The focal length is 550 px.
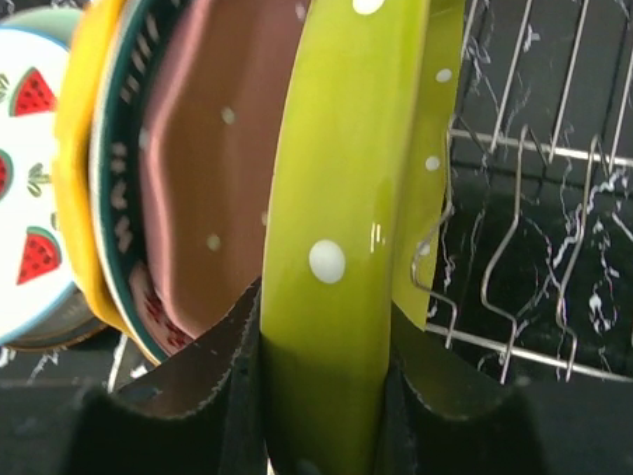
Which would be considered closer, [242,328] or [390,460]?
[390,460]

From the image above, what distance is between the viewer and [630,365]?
284 mm

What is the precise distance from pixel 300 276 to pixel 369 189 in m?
0.019

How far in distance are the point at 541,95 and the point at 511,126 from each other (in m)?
0.025

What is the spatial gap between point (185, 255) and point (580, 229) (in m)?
0.227

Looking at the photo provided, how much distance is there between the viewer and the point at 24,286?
323 millimetres

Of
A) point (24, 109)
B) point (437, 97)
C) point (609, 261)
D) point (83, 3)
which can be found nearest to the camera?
point (437, 97)

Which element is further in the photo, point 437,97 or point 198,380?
point 437,97

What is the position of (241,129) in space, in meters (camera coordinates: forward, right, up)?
(0.191, -0.026, 0.038)

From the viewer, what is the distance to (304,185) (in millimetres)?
93

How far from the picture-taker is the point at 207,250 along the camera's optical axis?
0.188m

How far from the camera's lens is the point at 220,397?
0.071 metres

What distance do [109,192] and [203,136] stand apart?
3.4 centimetres

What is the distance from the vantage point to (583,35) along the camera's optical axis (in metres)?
0.322

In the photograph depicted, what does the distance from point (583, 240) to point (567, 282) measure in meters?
0.025

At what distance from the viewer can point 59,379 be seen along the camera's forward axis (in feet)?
1.254

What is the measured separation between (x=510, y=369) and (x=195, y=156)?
21.5cm

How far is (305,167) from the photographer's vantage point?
9.2 cm

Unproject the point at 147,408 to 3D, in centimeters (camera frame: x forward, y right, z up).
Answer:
(6.8, -2.1, -2.1)

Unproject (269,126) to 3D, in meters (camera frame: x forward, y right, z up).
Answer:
(0.203, -0.017, 0.041)

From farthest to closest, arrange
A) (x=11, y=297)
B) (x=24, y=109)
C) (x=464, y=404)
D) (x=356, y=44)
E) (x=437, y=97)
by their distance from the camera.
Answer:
(x=24, y=109) → (x=11, y=297) → (x=437, y=97) → (x=356, y=44) → (x=464, y=404)

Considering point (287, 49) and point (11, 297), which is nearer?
point (287, 49)

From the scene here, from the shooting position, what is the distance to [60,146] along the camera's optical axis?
0.162 m
